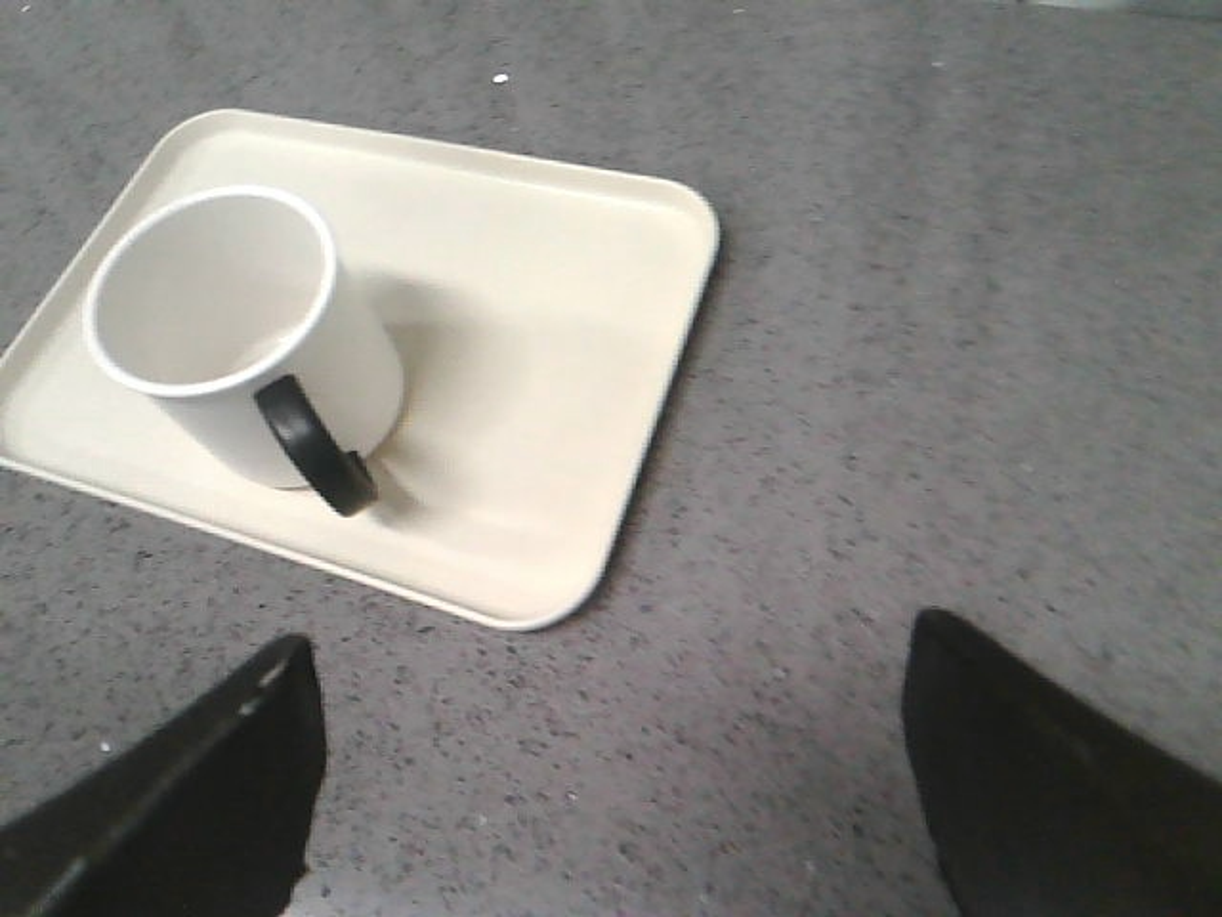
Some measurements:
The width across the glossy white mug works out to 8.5 centimeters.
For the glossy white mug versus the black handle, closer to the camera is the black handle.
